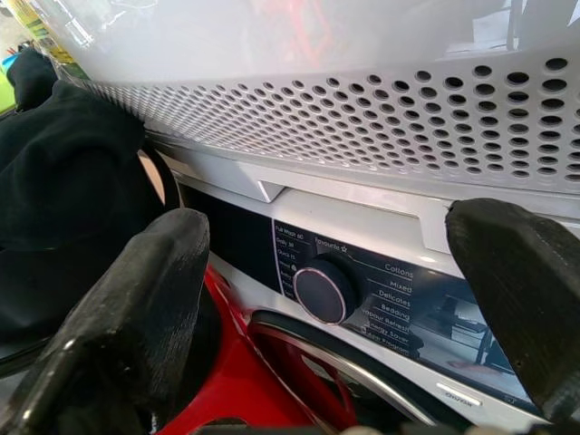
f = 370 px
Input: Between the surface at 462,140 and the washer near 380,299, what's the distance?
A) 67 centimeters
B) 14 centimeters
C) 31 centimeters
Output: B
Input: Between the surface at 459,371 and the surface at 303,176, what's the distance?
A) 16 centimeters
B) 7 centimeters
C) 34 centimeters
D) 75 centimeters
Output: A
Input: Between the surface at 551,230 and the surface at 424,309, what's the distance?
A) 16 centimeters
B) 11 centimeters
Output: A
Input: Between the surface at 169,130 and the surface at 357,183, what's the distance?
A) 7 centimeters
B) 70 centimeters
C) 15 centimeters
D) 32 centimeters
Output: C
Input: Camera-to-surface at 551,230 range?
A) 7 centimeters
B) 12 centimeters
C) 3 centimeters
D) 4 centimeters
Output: A
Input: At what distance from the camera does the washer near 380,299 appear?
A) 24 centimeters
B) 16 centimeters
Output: A
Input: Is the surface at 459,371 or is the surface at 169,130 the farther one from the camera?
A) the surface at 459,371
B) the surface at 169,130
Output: B
